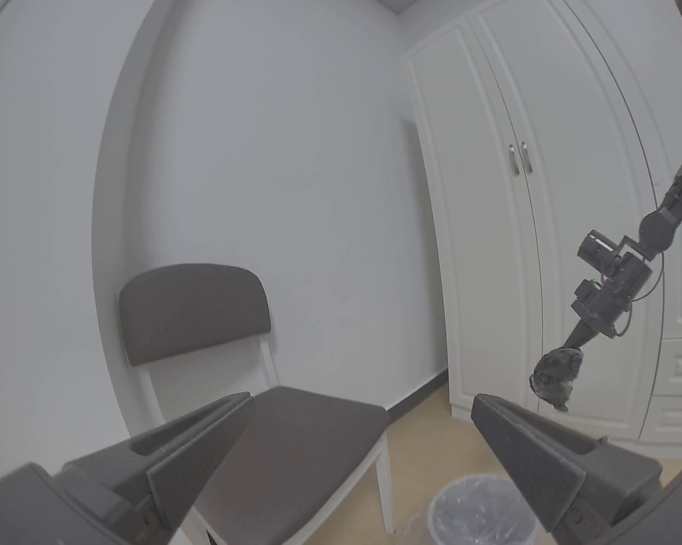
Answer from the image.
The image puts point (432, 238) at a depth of 131 cm.
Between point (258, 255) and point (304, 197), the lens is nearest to point (258, 255).
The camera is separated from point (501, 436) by 6 cm.
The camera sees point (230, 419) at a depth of 8 cm.
